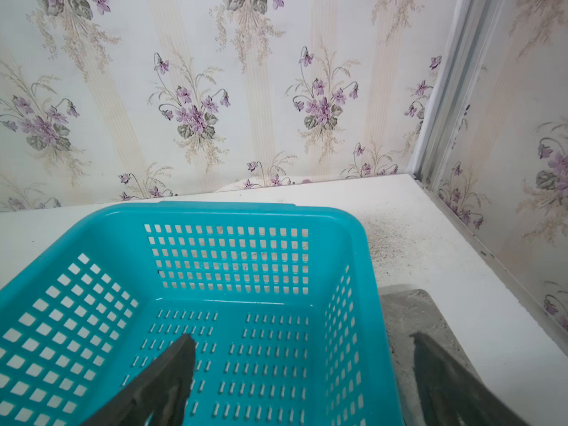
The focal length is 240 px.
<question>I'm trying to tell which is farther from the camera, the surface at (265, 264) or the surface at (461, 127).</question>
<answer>the surface at (461, 127)</answer>
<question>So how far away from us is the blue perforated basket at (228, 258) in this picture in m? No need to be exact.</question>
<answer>0.26 m</answer>
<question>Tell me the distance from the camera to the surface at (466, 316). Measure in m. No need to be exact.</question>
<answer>0.25 m</answer>
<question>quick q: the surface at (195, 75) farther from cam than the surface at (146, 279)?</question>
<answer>yes</answer>
